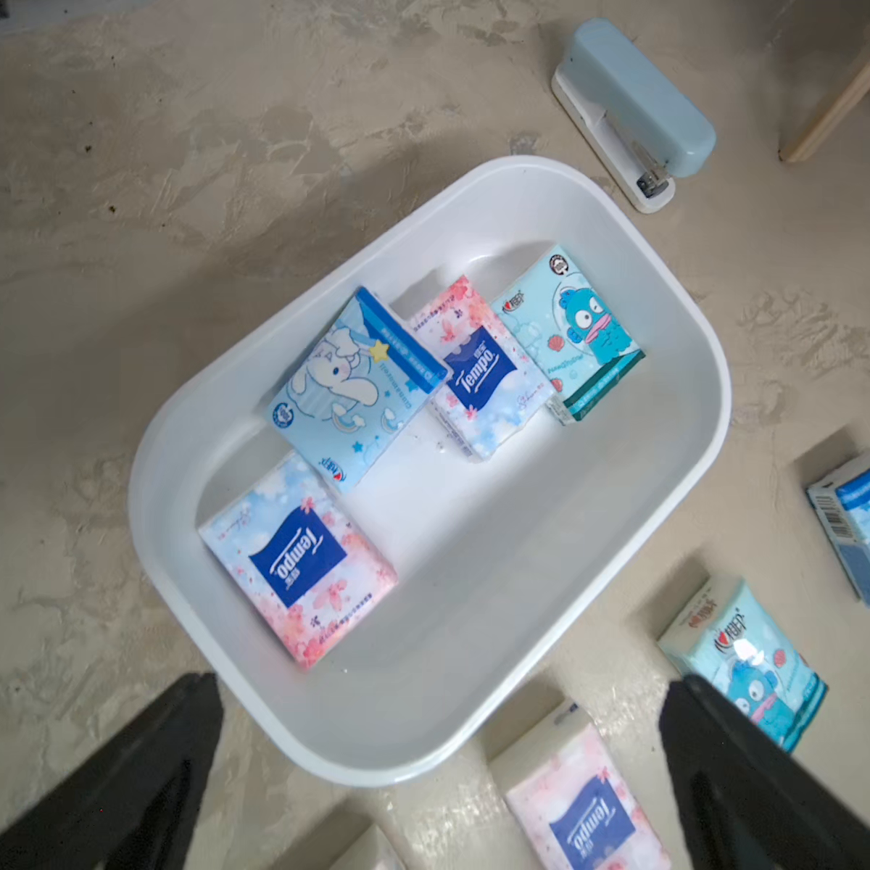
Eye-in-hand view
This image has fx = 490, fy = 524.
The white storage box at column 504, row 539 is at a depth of 0.256 m.
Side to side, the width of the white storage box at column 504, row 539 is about 0.165 m.
